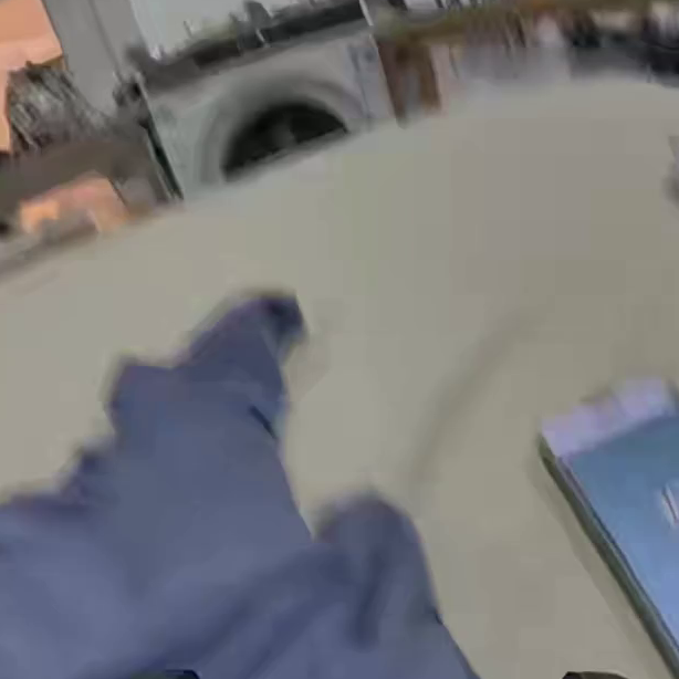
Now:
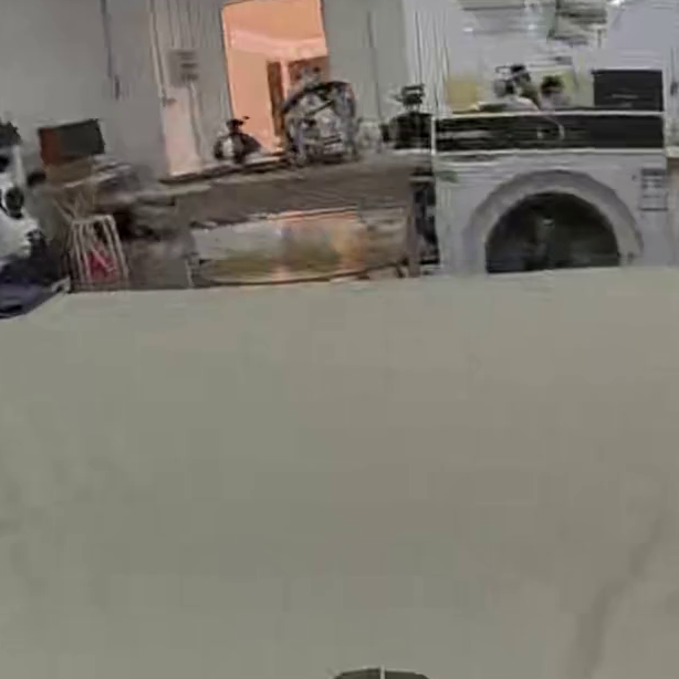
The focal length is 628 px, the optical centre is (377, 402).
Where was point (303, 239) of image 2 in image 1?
[60, 226]
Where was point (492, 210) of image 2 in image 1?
[219, 137]
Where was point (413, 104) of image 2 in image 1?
[140, 64]
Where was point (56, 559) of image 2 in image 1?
out of view
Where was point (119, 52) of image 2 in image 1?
out of view
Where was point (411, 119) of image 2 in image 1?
[143, 80]
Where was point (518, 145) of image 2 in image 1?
[227, 65]
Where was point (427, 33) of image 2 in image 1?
out of view
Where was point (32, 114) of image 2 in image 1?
out of view
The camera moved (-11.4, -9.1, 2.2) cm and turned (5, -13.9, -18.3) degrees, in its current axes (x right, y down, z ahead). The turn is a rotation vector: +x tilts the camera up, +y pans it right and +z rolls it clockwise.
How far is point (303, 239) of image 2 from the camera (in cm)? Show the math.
In image 1: (60, 226)
Lens distortion: too large to triangulate
Depth ≈ 216.9 cm
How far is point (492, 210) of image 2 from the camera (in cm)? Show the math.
In image 1: (219, 137)
Lens distortion: too large to triangulate
Depth ≈ 152.4 cm
